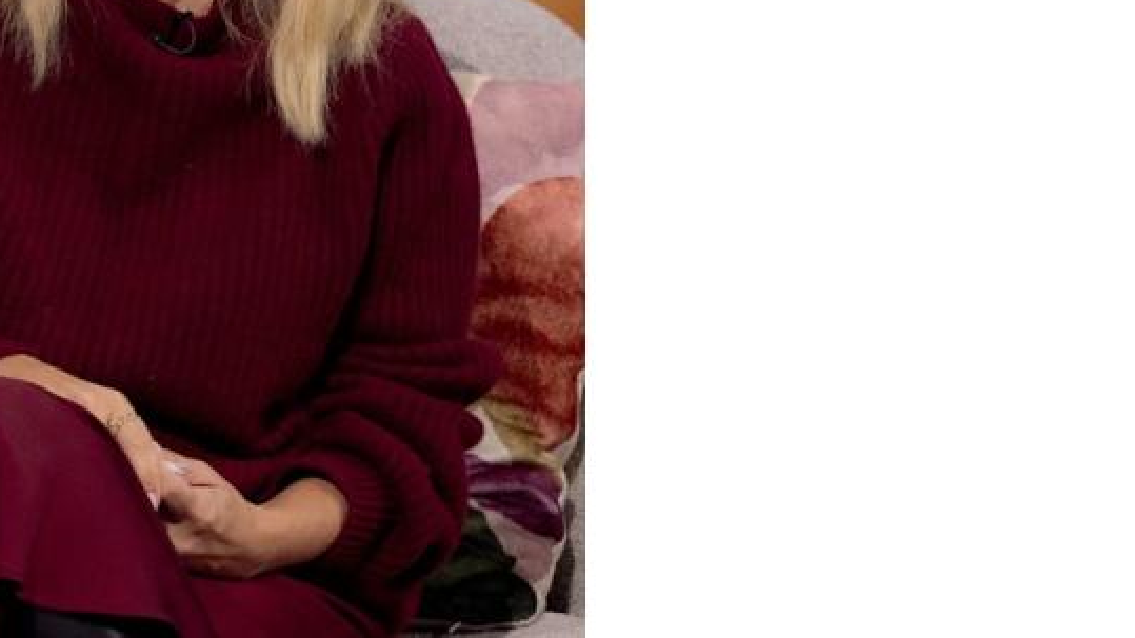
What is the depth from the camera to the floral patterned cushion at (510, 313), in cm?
601.8
